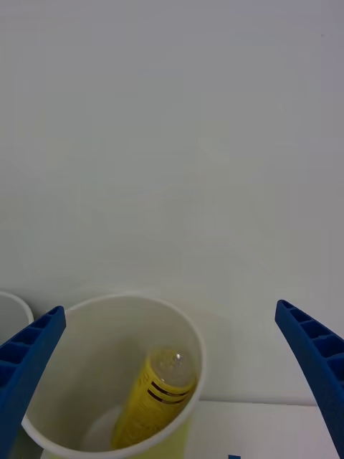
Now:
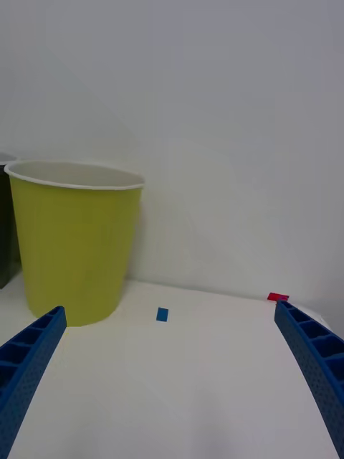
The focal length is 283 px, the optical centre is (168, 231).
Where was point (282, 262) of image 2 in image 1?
out of view
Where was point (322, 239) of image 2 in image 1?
out of view
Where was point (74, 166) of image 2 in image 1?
[101, 306]
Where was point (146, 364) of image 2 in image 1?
out of view
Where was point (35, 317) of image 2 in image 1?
out of view
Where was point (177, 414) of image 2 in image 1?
out of view
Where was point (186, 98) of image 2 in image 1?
[243, 210]
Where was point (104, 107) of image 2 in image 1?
[129, 232]
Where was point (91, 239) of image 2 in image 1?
out of view
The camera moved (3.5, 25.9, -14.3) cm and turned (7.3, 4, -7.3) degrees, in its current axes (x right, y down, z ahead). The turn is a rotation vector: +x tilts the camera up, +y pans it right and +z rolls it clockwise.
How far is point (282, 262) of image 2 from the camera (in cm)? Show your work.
Match in image 1: out of view, so can't triangulate
Estimated depth ≈ 58.1 cm
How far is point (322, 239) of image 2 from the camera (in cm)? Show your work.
Match in image 1: out of view, so can't triangulate
Estimated depth ≈ 56.0 cm
